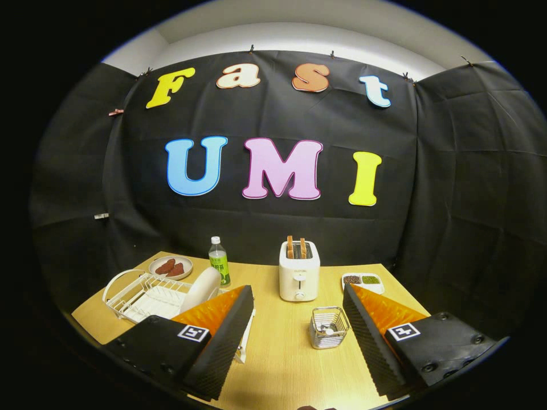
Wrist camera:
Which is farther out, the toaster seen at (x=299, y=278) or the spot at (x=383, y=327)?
The toaster seen at (x=299, y=278).
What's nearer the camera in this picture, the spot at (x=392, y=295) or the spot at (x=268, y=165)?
The spot at (x=392, y=295).
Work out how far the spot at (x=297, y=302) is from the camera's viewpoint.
516 mm.
